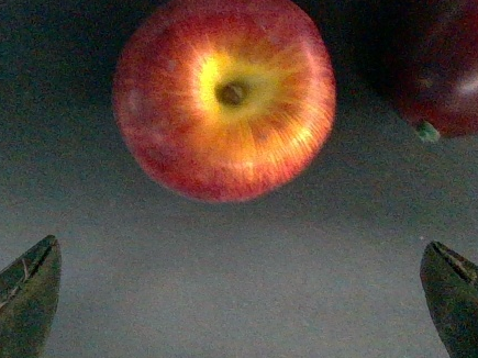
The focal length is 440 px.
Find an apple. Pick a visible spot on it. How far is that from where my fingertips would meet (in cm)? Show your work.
Where the fingertips would meet: at (239, 255), depth: about 10.0 cm
Apple: at (224, 85), depth: about 13.5 cm
Forward = object depth - fingertip depth = 13.5 - 10.0 = 3.5 cm
Right of the fingertips: about -0.2 cm
Down from the fingertips: about -4.5 cm
Distance = sqrt(forward^2 + right^2 + down^2) = sqrt(3.5^2 + (-0.2)^2 + (-4.5)^2) = 5.7 cm
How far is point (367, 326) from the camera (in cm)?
19.6
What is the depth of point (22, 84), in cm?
19.0
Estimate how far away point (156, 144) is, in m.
0.136
